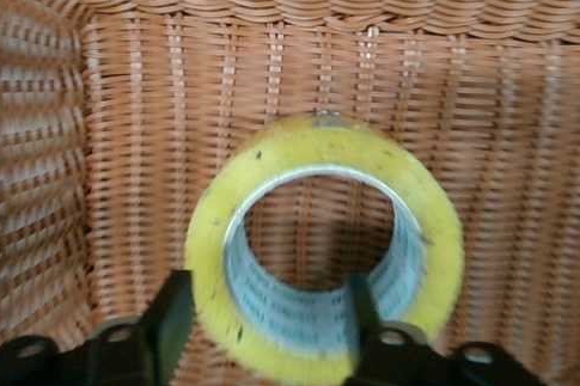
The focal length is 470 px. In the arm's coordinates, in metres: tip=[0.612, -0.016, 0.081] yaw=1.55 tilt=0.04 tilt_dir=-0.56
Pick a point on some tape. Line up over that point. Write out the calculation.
Tape: pixel (324, 247)
Spot straight below the gripper: (279, 238)
Gap right in the picture ≈ 0.023 m
Gap up in the picture ≈ -0.006 m
Picture right, in the arm's axes = (cos(yaw), sin(yaw)) = (cos(1.55), sin(1.55)) = (0.021, 1.000)
Picture up, in the arm's axes = (-sin(yaw), cos(yaw)) = (-1.000, 0.021)
Move = gap right × picture right + gap up × picture up = 0.023 × (0.021, 1.000) + (-0.006) × (-1.000, 0.021) = (0.006, 0.023) m
New position = tip + move = (0.612, -0.016) + (0.006, 0.023) = (0.618, 0.007) m
Length of the move = √(0.006² + 0.023²) = 0.024 m
Lined up already (within 0.02 m)? 0.024 ≥ 0.02, so no
